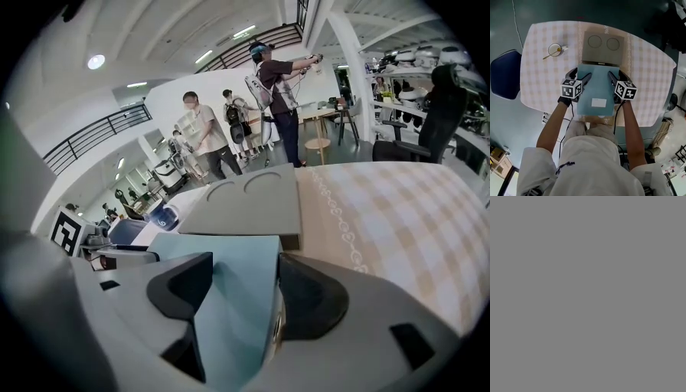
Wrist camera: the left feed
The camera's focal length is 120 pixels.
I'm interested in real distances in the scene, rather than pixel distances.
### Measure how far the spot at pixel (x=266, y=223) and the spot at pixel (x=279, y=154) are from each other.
2.46 m.

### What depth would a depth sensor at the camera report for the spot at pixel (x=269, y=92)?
0.97 m.

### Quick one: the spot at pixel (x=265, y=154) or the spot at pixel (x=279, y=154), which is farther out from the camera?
The spot at pixel (x=265, y=154).

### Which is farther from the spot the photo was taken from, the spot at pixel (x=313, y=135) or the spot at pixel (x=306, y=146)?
The spot at pixel (x=313, y=135).

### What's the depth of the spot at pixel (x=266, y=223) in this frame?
0.15 m.

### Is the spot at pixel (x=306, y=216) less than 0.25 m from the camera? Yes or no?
Yes.

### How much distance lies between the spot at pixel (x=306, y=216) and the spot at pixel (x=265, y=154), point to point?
2.74 m.

